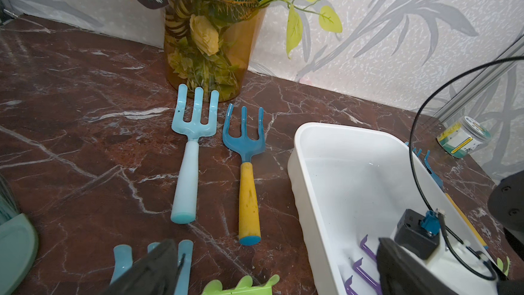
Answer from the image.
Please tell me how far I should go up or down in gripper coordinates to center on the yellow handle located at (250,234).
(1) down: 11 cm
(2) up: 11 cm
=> 1
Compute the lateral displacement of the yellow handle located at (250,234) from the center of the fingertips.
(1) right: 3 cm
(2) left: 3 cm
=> 2
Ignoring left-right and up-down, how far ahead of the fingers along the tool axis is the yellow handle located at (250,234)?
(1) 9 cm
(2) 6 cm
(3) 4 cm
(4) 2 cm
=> 1
